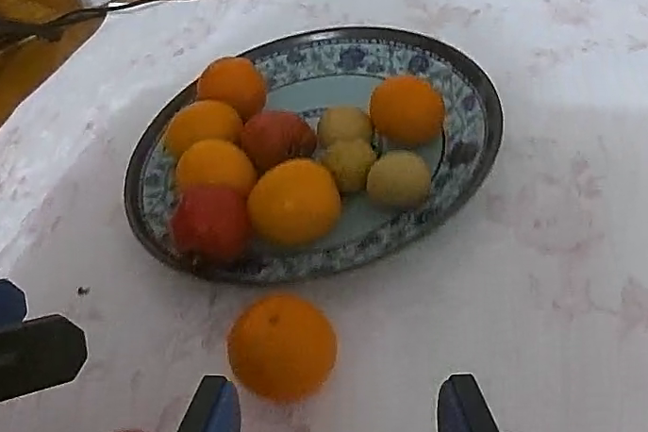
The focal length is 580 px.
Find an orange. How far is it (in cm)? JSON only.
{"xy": [280, 346], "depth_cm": 17.7}
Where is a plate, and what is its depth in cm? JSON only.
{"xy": [322, 69], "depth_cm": 31.0}
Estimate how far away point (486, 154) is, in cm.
22.7
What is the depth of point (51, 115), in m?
0.364
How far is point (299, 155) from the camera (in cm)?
24.9
